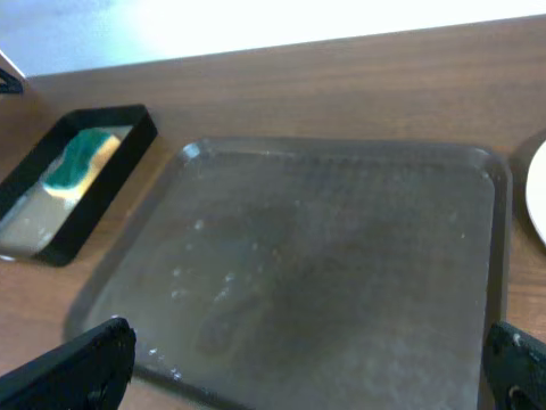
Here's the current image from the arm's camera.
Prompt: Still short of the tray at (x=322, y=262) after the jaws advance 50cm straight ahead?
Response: No

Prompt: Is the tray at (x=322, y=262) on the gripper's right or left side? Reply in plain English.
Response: Looks like right.

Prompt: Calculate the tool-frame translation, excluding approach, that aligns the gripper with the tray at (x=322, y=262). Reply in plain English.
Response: It's 1.3cm to the right and 12.7cm down.

